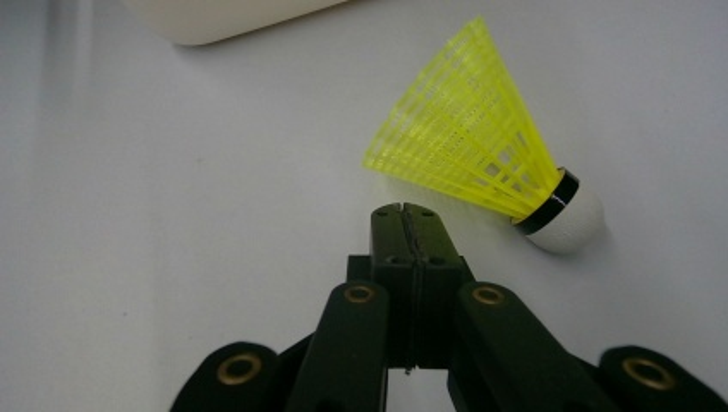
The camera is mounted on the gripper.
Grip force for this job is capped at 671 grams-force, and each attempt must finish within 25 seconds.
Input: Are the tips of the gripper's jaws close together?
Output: Yes, the tips of the jaws are close together.
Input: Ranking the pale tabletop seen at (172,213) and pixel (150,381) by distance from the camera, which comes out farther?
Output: The pale tabletop seen at (172,213)
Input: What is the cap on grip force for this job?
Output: The grip force is capped at 671 grams-force.
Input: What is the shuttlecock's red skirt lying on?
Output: The skirt is yellow; it's on a pale surface.
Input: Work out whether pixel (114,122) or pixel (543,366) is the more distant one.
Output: Pixel (114,122)
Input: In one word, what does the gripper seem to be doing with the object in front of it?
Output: Reaching
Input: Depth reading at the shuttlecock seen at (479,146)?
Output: 12 cm
